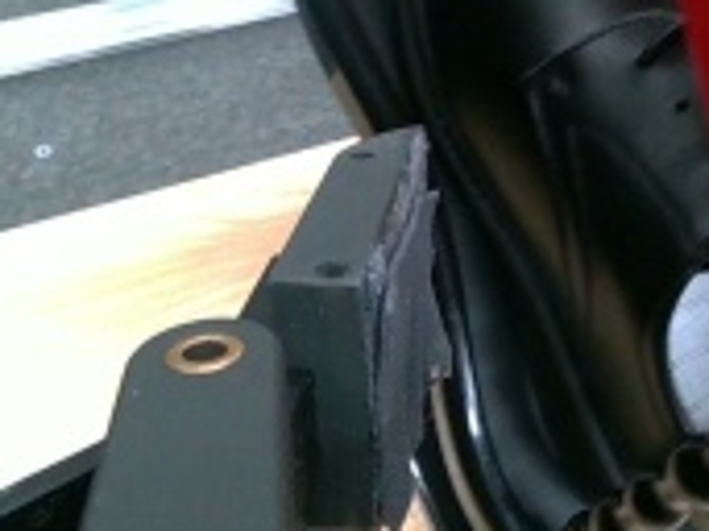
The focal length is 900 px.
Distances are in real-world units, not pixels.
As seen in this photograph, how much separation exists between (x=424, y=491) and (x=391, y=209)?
0.332 meters

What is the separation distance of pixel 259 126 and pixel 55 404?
2.875 ft

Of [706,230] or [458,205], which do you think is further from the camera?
[458,205]

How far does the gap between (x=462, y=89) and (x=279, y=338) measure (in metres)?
0.201

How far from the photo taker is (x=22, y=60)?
1283 millimetres

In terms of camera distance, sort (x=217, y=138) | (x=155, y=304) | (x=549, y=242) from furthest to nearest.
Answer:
(x=217, y=138) → (x=155, y=304) → (x=549, y=242)

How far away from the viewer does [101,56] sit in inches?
51.20

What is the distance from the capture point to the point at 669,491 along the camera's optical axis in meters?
0.218

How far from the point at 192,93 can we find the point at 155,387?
4.106 feet

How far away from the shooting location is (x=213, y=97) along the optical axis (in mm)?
1281

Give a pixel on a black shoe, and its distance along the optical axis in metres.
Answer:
(549, 43), 0.246 metres

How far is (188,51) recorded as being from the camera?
1.314 metres

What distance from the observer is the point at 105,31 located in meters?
1.316

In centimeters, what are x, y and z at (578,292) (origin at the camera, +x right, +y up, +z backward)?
(6.4, -0.8, -25.3)

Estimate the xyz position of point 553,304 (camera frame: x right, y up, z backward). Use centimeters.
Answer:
(6.0, -1.2, -26.8)

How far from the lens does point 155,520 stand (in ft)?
0.197

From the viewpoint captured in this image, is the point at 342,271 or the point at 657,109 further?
the point at 657,109

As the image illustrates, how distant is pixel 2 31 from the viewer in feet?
4.278
